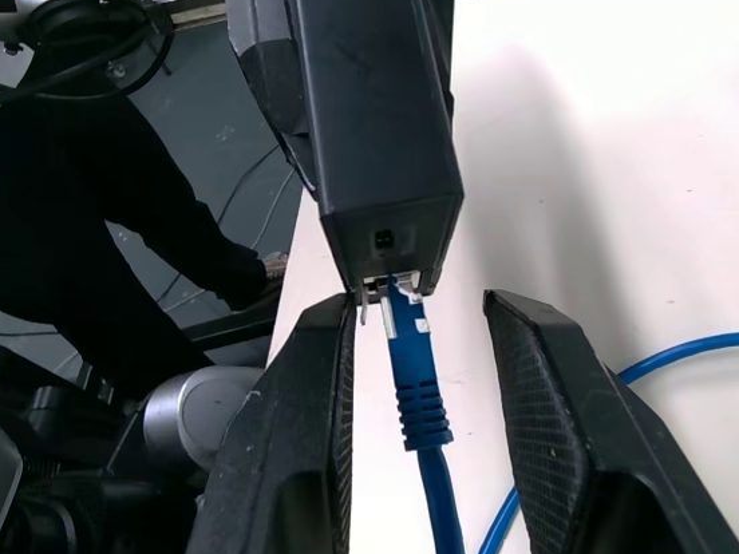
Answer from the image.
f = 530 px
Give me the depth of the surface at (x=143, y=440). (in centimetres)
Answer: 40.9 cm.
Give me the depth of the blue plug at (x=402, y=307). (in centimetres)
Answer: 10.7 cm.
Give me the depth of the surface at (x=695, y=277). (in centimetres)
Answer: 20.5 cm.
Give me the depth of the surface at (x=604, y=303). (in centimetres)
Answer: 21.5 cm.
